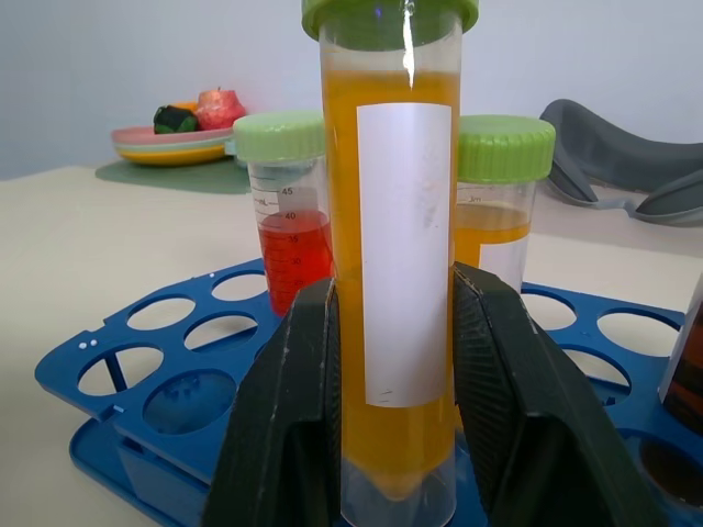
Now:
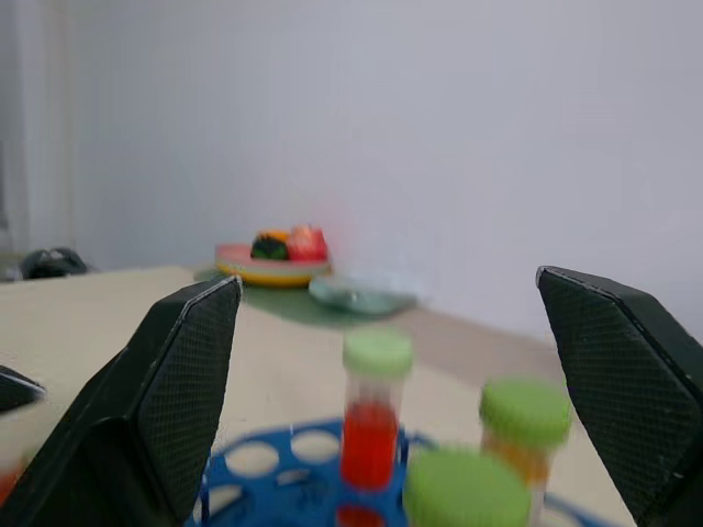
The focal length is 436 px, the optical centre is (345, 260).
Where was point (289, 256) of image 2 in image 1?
[200, 126]
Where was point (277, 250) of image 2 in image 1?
[184, 122]
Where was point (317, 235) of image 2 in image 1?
[230, 98]
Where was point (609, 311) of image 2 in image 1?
on the gripper
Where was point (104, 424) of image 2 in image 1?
on the gripper
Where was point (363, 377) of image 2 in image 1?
[268, 167]
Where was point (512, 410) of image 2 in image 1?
[470, 139]
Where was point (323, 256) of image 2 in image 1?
hidden
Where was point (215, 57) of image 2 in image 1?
out of view
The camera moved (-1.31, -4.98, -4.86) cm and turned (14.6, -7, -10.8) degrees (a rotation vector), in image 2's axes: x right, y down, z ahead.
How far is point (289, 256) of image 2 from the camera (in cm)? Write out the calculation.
Match in image 1: (200, 126)
Lens distortion: small
Without the rotation = (200, 126) rotated by (-14.6, 7, 10.8) degrees = (278, 225)
Shift in y = 225 - 256 = -31 px
Pixels from centre = 225 - 260 = -35 px
Depth = (focal length * move down - pixels from centre * move ahead) / shift = (436 * (-4.98) - (-35) * (-4.86)) / (-31) = (-2171.28 - 170.1) / (-31) = -2341.38 / (-31) = 75.5 cm
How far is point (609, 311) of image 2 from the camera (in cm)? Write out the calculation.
Match in image 1: it moves with the camera, so can't triangulate
Depth by eye ~ 7.3 cm
